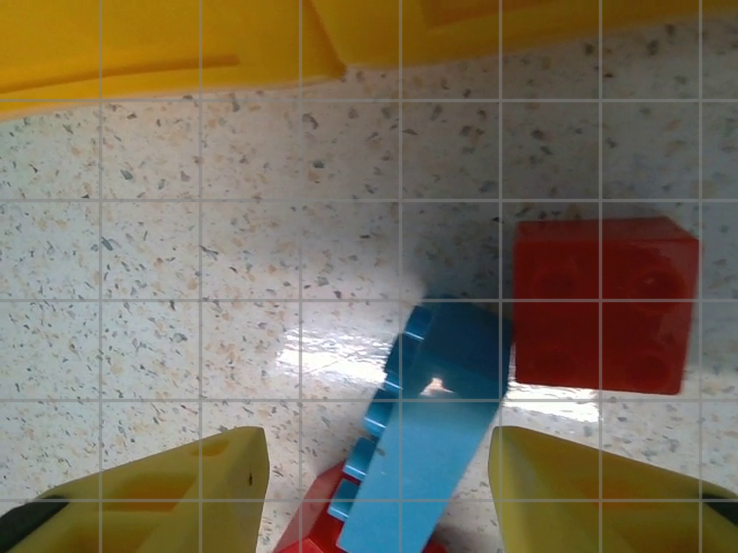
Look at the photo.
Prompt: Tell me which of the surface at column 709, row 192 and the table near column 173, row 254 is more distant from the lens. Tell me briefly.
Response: Probably the table near column 173, row 254.

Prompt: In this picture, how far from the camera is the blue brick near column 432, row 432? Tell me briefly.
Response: 3.6 in from the camera.

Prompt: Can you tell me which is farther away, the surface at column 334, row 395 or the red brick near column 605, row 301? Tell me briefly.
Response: The surface at column 334, row 395 sits farther back.

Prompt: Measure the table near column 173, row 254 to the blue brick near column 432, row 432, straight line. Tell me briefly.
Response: The distance is about 3.8 in.

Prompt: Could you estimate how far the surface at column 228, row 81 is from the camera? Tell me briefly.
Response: That's 3.2 in.

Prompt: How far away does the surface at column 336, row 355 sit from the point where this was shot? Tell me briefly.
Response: It's about 5.2 in away.

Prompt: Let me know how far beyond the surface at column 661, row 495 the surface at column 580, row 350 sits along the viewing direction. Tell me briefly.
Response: About 1.0 in.

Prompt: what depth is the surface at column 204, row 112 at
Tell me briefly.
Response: The camera is 4.7 in from the surface at column 204, row 112.

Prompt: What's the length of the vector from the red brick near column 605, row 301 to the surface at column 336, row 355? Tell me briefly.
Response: 3.0 in

